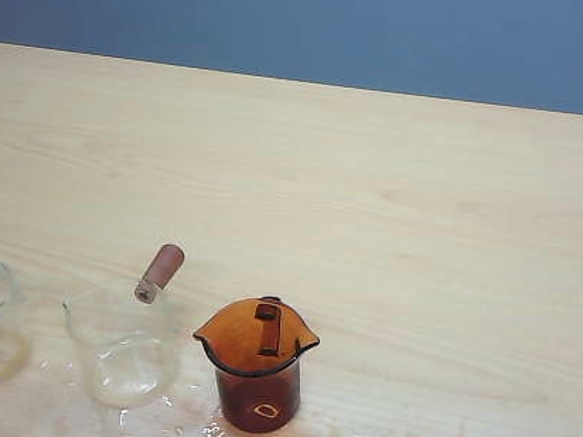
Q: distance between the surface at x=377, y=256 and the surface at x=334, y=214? 6.4 cm
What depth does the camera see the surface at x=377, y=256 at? 50.9 cm
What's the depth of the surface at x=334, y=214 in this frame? 55.4 cm
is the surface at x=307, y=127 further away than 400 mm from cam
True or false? True
